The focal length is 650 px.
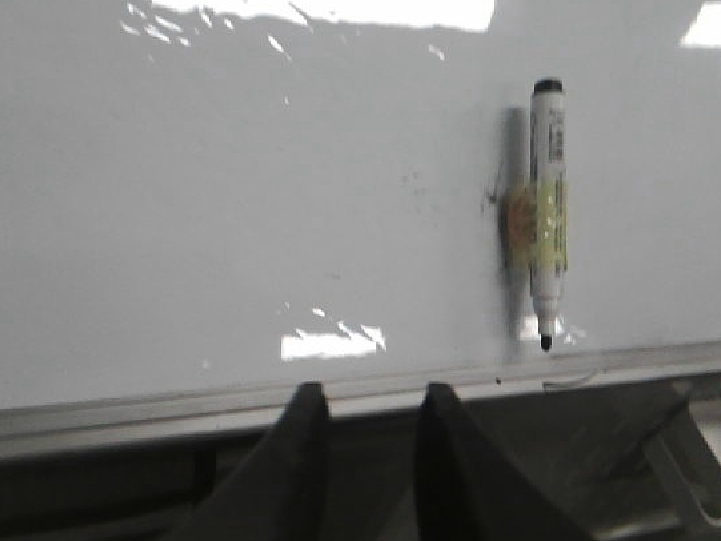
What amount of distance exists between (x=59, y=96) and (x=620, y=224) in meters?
0.272

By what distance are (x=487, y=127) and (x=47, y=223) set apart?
7.80 inches

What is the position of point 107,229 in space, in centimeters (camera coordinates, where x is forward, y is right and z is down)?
(25.7, -9.7, -1.6)

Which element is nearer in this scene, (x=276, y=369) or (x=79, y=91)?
(x=79, y=91)

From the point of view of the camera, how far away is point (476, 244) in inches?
12.43

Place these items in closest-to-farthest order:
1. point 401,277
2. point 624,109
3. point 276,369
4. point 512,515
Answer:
1. point 512,515
2. point 276,369
3. point 401,277
4. point 624,109

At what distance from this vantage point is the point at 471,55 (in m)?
0.314

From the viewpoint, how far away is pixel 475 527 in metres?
0.084

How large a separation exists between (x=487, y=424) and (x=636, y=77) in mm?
311

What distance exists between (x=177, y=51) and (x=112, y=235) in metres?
0.078

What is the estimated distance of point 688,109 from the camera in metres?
0.362

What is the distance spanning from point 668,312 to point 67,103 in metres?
0.310

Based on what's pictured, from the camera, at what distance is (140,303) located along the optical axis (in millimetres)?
262

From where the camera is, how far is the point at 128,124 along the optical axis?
0.849 ft

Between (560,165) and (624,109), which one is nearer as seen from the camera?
(560,165)

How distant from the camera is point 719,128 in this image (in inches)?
14.58

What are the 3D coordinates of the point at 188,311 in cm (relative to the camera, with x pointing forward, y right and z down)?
(26.8, -6.9, 1.6)

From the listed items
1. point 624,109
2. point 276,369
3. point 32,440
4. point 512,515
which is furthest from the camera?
point 624,109

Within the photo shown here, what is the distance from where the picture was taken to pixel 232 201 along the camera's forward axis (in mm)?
274

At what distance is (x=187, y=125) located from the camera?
26.7 centimetres

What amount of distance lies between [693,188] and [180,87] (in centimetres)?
27.8

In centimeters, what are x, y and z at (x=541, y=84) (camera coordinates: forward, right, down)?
(30.8, 8.6, -8.8)
